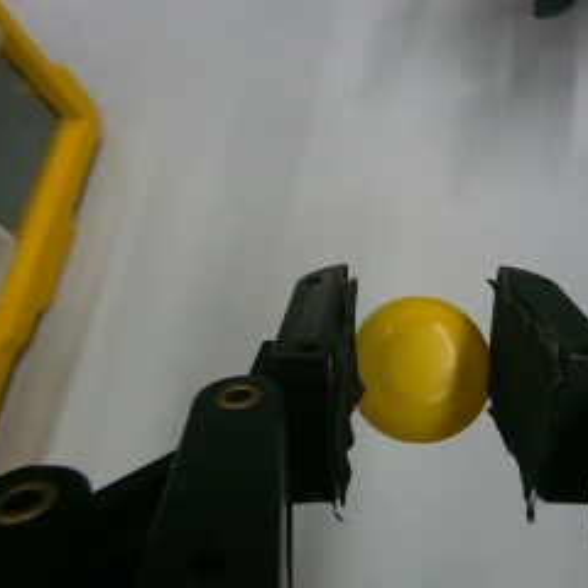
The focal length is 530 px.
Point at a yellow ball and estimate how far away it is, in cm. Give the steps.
Location: (420, 339)
Opposite edges: (422, 297), (422, 442)
Size in the image = 442 - 297 = 145 px
Real size ≈ 2.4 cm
Depth = focal length · real size / size in the image = 530 · 2.4 / 145 = 8.8 cm
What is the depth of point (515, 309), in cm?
8.5
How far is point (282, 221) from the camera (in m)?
0.311
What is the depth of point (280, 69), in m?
0.353
